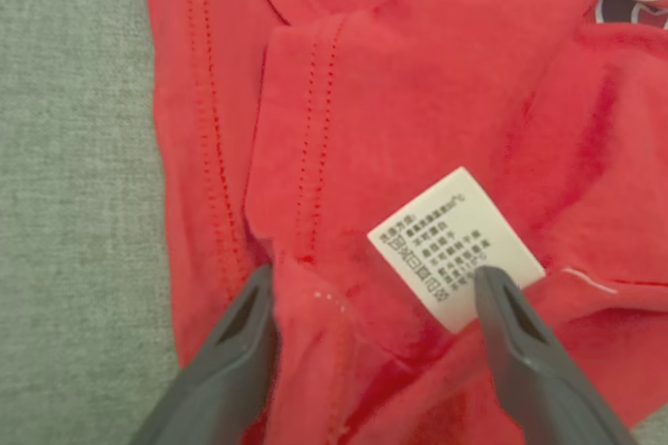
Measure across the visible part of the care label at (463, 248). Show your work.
True size: about 2.7 cm
Edges: (410, 289), (504, 217)
Apparent size = sqrt((504 - 410)^2 + (289 - 217)^2) = 118 px
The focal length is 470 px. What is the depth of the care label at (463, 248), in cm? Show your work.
Distance from the camera = focal length * true size / apparent size = 470 * 2.7 / 118 = 10.8 cm
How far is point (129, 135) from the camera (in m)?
0.112
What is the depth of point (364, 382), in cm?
10.7
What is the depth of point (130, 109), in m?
0.114
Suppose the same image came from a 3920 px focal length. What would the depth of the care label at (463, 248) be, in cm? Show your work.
Distance from the camera = focal length * true size / apparent size = 3920 * 2.7 / 118 = 89.7 cm
